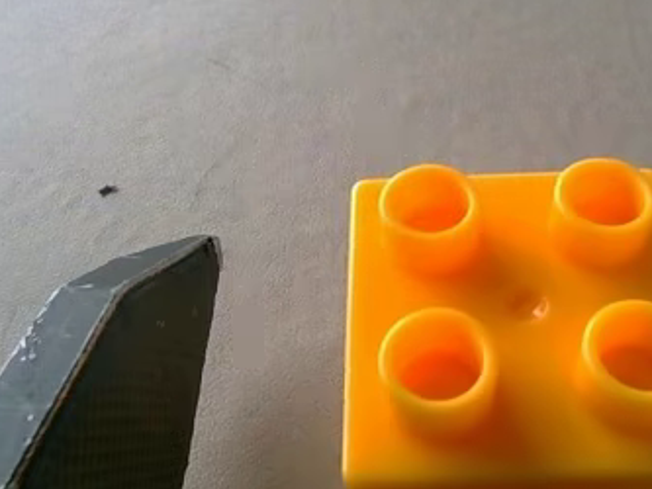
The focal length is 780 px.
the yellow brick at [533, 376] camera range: 7.1 cm
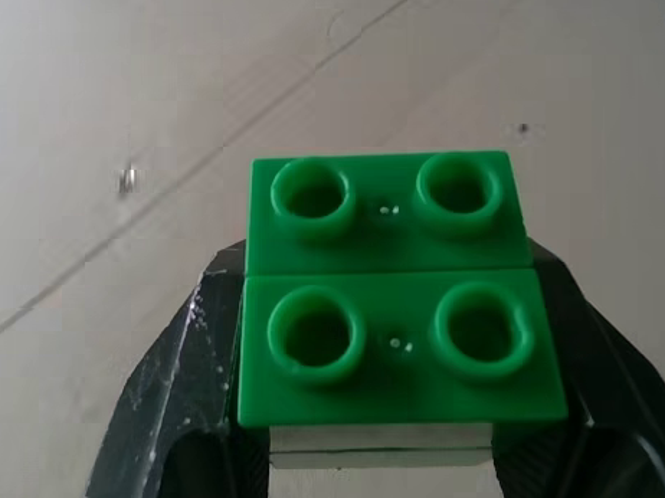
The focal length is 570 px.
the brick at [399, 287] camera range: 6.8 cm
